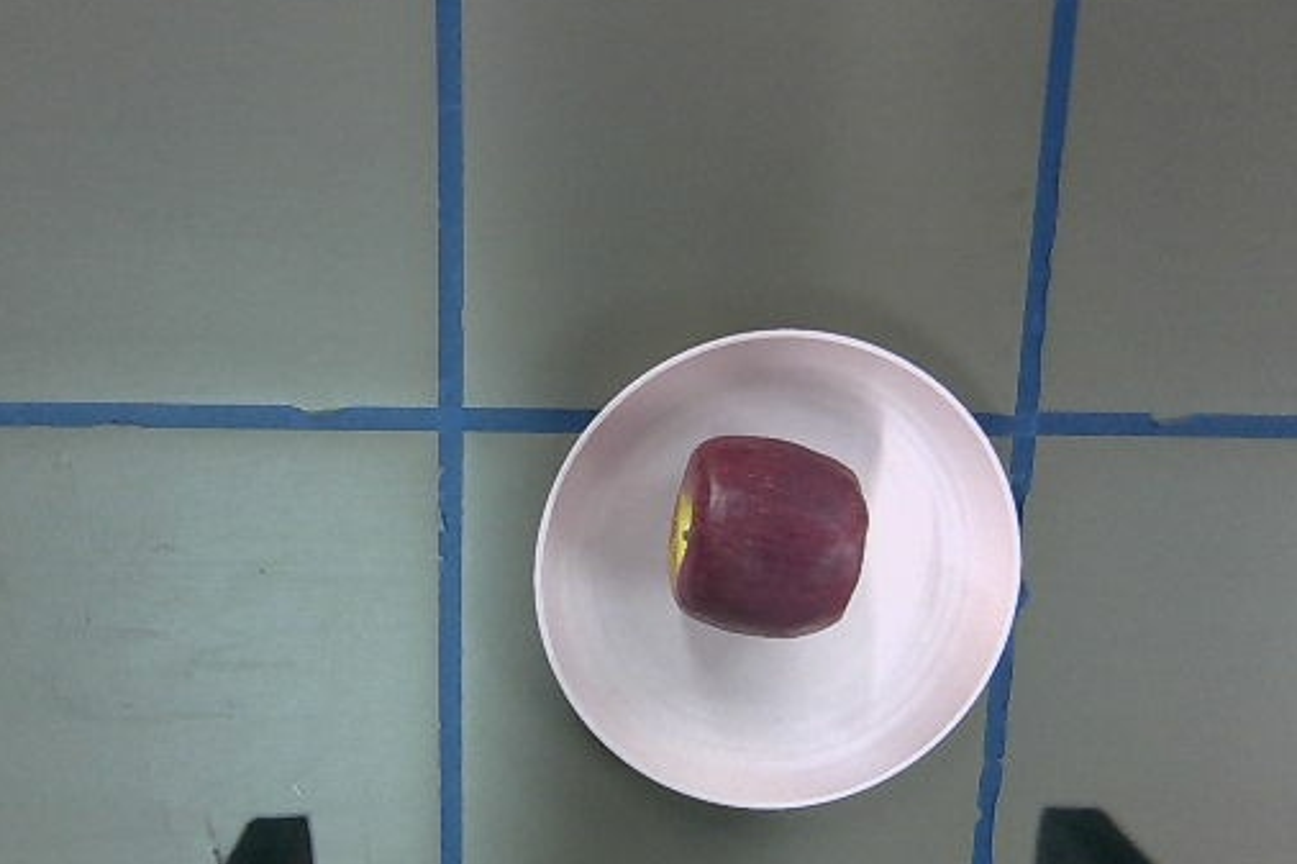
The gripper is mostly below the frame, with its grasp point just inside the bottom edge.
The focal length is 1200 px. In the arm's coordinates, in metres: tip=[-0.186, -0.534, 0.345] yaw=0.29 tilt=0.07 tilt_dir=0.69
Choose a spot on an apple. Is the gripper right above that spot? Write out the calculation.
Apple: pixel (772, 519)
Where the gripper would land: (580, 501)
Offset right in the image ≈ 0.067 m
Offset up in the image ≈ 0.000 m
Image right, in the arm's axes = (cos(yaw), sin(yaw)) = (cos(0.29), sin(0.29)) = (0.958, 0.286)
Image up, in the arm's axes = (-sin(yaw), cos(yaw)) = (-0.286, 0.958)
Move = offset right × image right + offset up × image up = 0.067 × (0.958, 0.286) + 0.000 × (-0.286, 0.958) = (0.064, 0.019) m
New position = tip + move = (-0.186, -0.534) + (0.064, 0.019) = (-0.122, -0.515) m
Distance to move = √(0.064² + 0.019²) = 0.067 m
Lined up (within 0.02 m)? 0.067 ≥ 0.02, so no
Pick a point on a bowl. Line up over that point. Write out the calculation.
Bowl: pixel (736, 721)
Where the gripper would land: (580, 501)
Offset right in the image ≈ 0.067 m
Offset up in the image ≈ -0.099 m
Image right, in the arm's axes = (cos(yaw), sin(yaw)) = (cos(0.29), sin(0.29)) = (0.958, 0.286)
Image up, in the arm's axes = (-sin(yaw), cos(yaw)) = (-0.286, 0.958)
Move = offset right × image right + offset up × image up = 0.067 × (0.958, 0.286) + (-0.099) × (-0.286, 0.958) = (0.092, -0.076) m
New position = tip + move = (-0.186, -0.534) + (0.092, -0.076) = (-0.094, -0.610) m
Distance to move = √(0.092² + (-0.076)²) = 0.119 m
Lined up before the move (within 0.02 m)? 0.119 ≥ 0.02, so no
